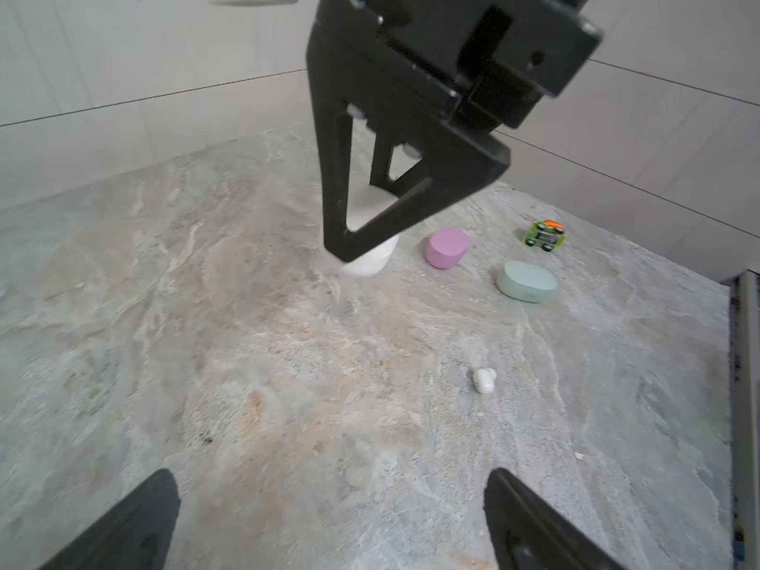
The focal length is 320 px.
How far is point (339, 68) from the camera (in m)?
0.099
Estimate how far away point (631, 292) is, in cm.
39.6
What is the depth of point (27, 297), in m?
0.285
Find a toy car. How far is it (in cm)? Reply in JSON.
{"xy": [548, 233], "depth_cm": 43.0}
